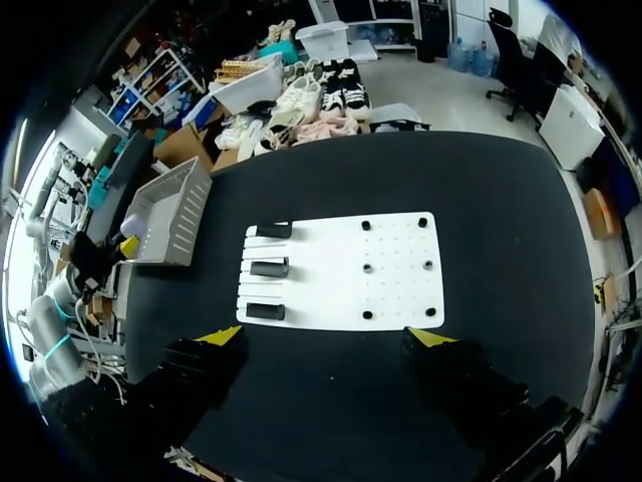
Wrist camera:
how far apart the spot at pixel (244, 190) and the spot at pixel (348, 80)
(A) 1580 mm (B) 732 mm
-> B
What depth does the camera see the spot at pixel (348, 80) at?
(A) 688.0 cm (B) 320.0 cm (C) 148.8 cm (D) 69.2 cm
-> D
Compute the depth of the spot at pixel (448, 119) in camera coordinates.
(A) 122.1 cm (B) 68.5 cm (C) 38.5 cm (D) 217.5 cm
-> A
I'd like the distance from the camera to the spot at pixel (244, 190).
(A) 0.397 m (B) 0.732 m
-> A
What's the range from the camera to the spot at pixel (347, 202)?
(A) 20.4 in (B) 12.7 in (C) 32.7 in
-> B
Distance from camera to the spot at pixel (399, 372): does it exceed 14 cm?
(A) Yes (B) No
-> A
